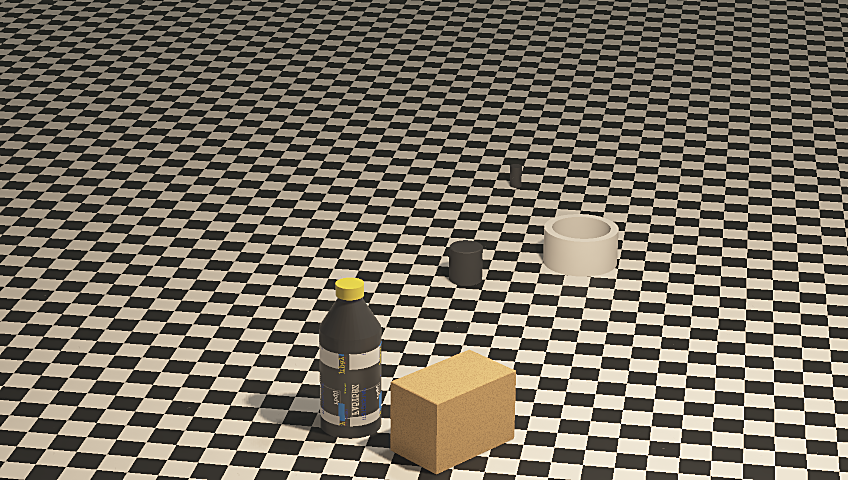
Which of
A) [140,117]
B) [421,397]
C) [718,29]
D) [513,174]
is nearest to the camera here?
[421,397]

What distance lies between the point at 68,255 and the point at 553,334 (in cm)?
66.1

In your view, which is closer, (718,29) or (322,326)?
(322,326)

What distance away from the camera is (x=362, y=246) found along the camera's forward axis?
8.248 ft

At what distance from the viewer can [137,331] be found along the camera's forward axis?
2.264 m

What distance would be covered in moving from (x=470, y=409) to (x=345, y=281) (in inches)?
7.41

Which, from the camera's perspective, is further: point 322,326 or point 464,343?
point 464,343

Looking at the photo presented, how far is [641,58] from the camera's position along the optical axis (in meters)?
3.317

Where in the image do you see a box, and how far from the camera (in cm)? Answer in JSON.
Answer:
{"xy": [452, 411], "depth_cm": 193.8}

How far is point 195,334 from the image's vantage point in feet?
7.406

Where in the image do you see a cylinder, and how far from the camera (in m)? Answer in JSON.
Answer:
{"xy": [465, 263], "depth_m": 2.383}

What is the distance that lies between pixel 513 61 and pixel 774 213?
78.6 centimetres

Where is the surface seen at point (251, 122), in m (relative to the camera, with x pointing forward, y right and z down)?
(2.981, -0.271, -0.185)

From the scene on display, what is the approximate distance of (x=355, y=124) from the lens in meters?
2.975

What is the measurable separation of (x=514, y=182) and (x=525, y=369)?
1.929 feet

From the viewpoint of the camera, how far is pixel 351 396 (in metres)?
2.001

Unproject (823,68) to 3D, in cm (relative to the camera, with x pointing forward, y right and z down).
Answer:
(327.0, 68.9, -29.6)

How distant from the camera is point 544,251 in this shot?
2.458 meters

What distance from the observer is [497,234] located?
8.388 feet
